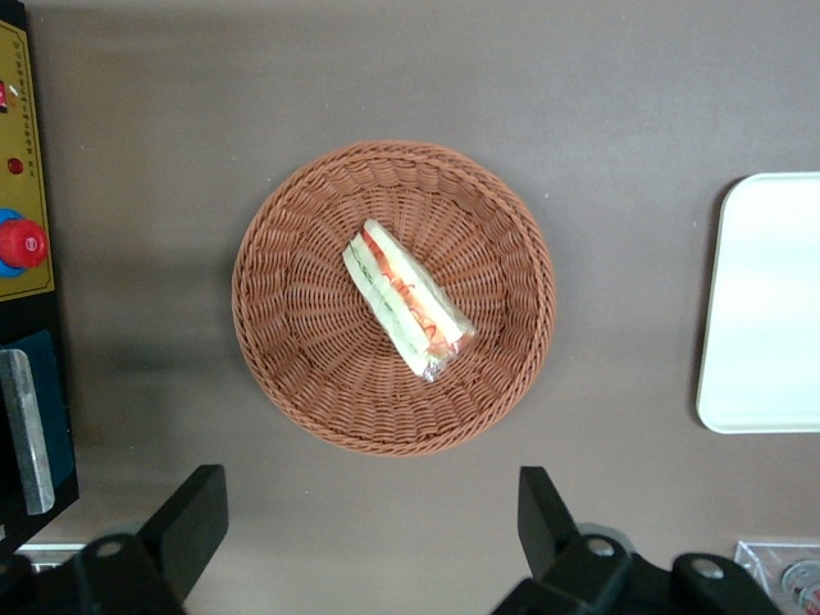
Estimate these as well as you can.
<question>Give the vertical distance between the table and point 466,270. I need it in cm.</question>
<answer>Approx. 1.8 centimetres</answer>
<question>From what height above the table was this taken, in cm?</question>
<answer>Approx. 49.4 centimetres</answer>
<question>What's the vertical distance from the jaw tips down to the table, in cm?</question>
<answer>Approx. 34.9 centimetres</answer>
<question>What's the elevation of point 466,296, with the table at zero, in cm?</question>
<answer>Approx. 1.5 centimetres</answer>
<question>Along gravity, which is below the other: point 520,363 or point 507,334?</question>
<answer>Point 507,334</answer>
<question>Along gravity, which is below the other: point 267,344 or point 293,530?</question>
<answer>Point 293,530</answer>
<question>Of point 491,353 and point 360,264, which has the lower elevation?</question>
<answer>Point 491,353</answer>
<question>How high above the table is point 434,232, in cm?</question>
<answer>Approx. 1.7 centimetres</answer>
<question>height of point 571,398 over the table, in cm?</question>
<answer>Approx. 0.0 centimetres</answer>
